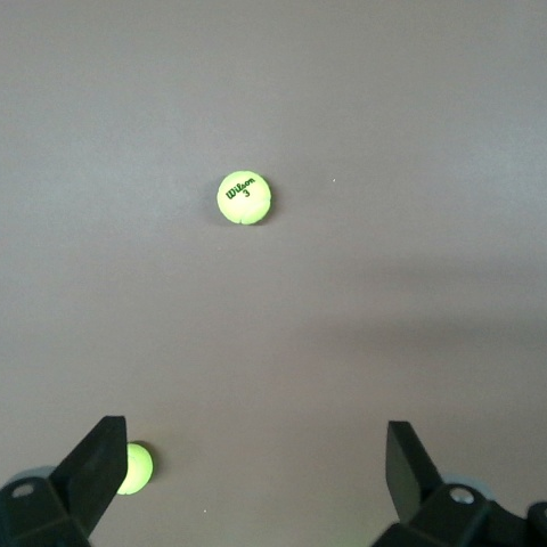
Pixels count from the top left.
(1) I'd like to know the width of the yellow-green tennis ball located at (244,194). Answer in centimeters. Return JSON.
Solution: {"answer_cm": 6.6}
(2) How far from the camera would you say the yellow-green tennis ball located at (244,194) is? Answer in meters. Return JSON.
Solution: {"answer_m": 0.549}
